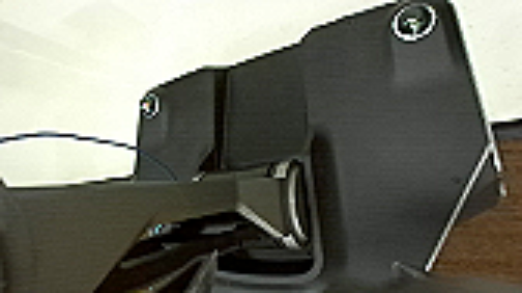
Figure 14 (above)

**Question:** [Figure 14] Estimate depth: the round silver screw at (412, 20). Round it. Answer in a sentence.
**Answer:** It's 16 inches away.

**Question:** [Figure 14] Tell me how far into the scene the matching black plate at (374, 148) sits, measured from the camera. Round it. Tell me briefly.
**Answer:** Roughly 16 inches from the viewpoint.

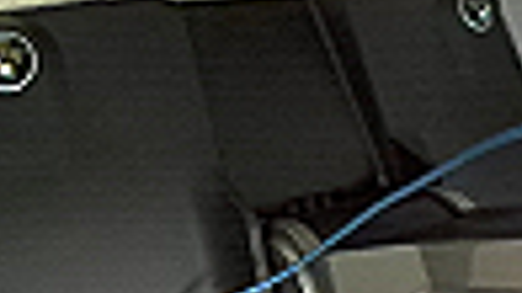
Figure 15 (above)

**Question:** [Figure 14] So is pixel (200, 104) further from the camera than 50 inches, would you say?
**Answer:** no

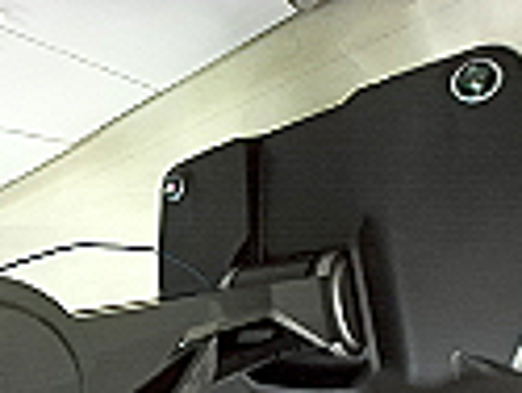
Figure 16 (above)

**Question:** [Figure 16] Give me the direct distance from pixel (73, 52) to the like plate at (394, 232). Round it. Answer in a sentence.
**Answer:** It comes to 32 inches.

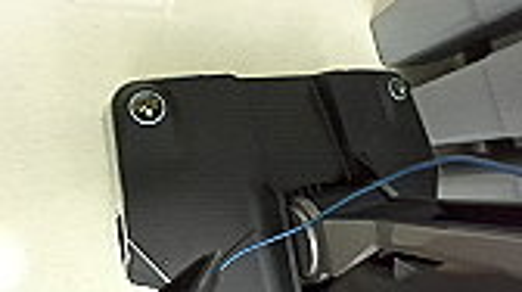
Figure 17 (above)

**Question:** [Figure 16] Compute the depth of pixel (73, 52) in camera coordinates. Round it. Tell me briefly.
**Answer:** Roughly 35 inches.

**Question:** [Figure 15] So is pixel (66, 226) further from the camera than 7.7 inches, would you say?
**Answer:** yes

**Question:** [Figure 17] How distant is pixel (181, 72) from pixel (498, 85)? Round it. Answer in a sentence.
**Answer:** They're about 32 inches apart.

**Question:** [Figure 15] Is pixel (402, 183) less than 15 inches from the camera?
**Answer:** no

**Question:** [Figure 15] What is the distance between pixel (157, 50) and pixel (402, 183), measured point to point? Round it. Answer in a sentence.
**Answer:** It comes to 11 inches.

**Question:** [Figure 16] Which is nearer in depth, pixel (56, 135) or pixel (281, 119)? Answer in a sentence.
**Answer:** Pretty sure it's pixel (281, 119).

